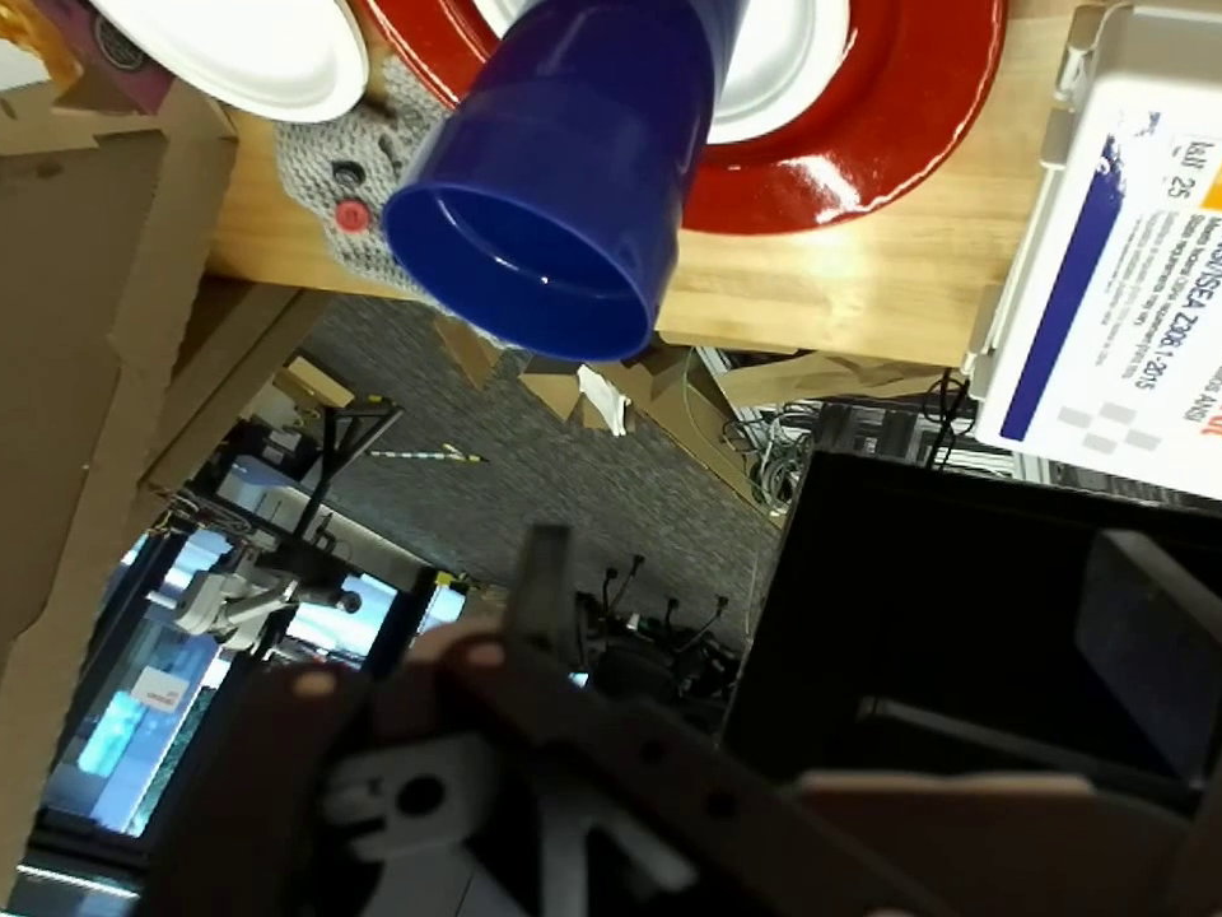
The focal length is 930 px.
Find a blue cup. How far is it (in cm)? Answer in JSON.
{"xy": [537, 131], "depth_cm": 24.9}
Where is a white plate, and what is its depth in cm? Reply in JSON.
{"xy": [792, 36], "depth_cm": 34.1}
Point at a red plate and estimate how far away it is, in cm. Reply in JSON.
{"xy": [808, 176], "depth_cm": 39.4}
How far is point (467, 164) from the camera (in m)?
0.244
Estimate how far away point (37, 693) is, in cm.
46.1
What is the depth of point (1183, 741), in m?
0.131
